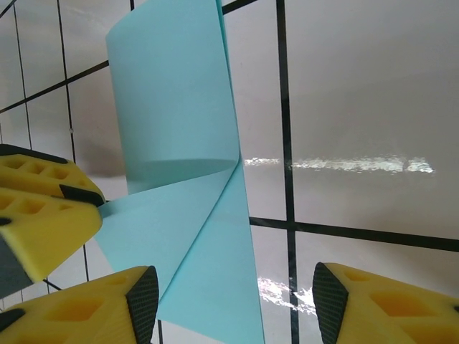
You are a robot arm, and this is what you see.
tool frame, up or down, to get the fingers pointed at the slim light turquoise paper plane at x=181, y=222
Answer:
down
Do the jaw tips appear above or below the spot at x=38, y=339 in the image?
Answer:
above
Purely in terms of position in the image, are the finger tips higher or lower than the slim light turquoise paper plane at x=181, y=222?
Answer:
lower
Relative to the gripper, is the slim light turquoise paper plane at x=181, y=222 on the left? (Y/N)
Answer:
Y
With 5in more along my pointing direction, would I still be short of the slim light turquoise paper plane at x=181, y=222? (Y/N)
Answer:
N
